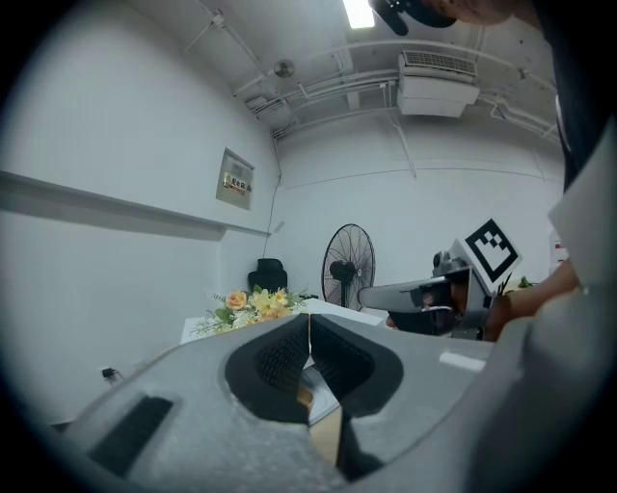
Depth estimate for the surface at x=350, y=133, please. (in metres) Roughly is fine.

~1.69 m.

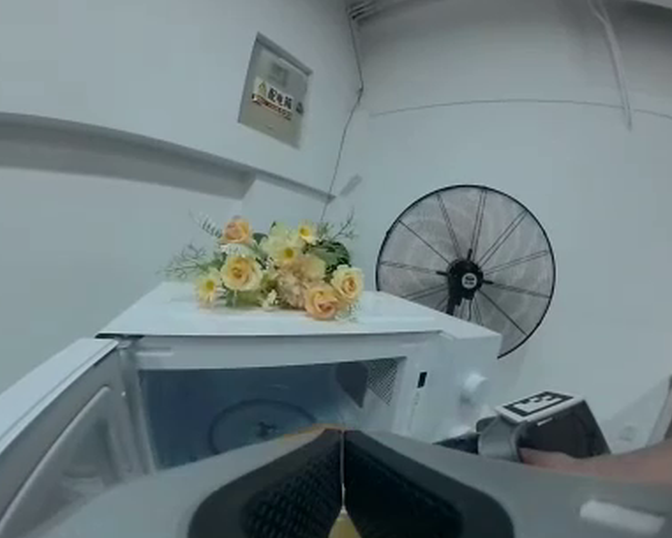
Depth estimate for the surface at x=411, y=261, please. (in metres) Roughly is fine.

~1.15 m.

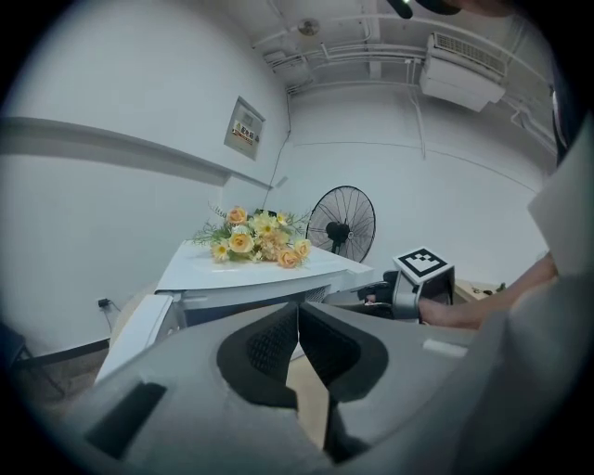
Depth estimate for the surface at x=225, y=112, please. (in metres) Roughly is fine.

~0.93 m.

